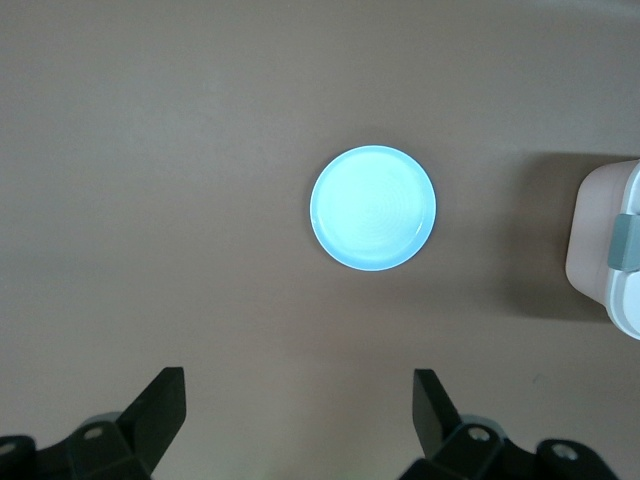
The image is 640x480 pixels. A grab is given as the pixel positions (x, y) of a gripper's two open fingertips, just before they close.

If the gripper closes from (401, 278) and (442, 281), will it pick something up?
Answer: No

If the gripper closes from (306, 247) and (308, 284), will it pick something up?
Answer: No

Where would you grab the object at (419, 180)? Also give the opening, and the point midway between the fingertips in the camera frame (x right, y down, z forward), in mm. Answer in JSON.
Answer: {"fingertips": [[405, 209], [447, 210]], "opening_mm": 64, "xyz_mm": [156, -51, 587]}

